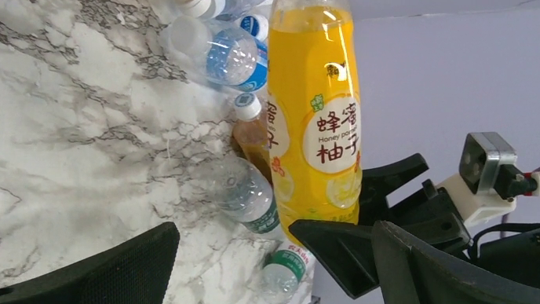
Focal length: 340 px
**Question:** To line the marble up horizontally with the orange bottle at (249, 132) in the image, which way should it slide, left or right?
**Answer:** Right.

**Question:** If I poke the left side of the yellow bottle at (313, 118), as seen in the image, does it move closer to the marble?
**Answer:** No.

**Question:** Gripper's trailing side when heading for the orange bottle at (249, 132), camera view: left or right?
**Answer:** Right.

